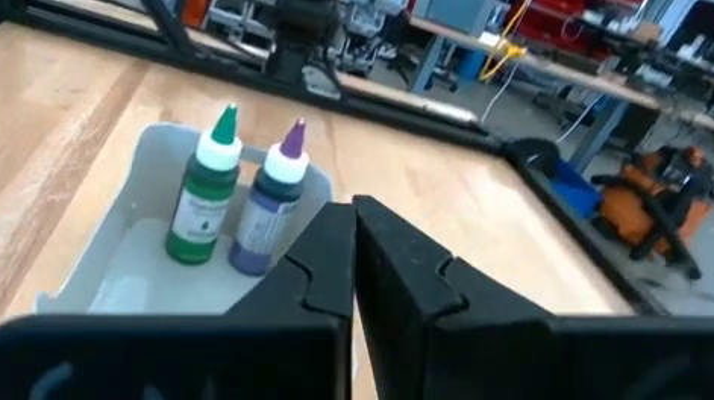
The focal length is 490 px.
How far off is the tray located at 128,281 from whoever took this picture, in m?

I'd estimate 0.314 metres.

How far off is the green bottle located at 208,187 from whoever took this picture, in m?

I'd estimate 0.315 metres.

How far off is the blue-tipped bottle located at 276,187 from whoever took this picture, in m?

I'd estimate 0.324 metres.

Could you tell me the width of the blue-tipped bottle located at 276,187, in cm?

3.2 centimetres or so.

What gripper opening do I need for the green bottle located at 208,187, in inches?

1.3 inches or so.

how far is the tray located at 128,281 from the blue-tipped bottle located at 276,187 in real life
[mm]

It's about 113 millimetres.

